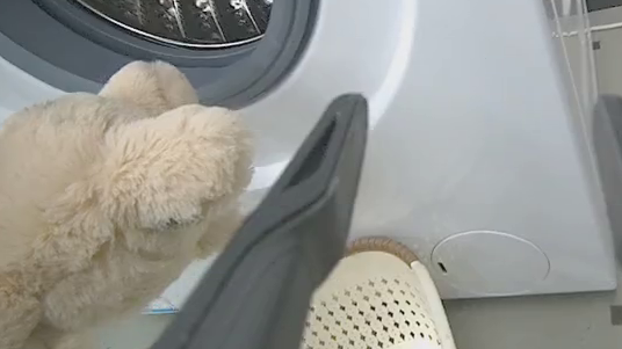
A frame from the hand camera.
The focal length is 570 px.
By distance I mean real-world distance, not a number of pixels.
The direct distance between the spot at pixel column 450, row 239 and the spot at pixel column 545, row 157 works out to 14.5 cm.
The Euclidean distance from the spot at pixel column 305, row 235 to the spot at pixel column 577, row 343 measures 55.5 cm.
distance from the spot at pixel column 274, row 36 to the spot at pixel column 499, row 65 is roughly 17.0 cm
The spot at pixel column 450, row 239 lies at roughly 53.3 cm from the camera.
